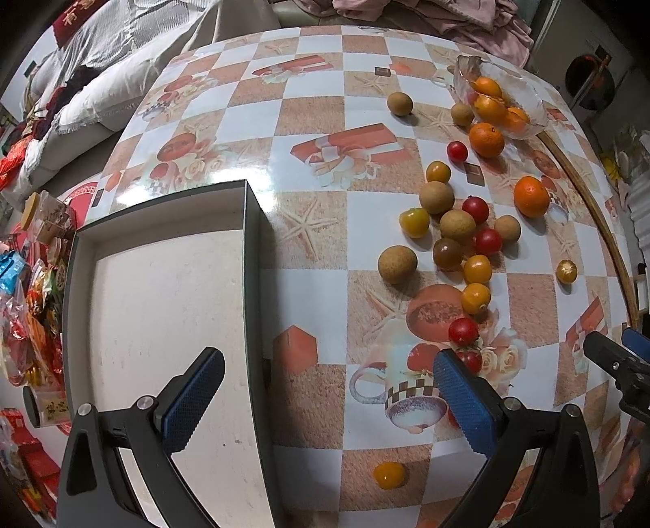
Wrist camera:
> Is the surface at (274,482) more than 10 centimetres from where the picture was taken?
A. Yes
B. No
A
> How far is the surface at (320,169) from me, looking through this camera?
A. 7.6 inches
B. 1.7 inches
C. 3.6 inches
A
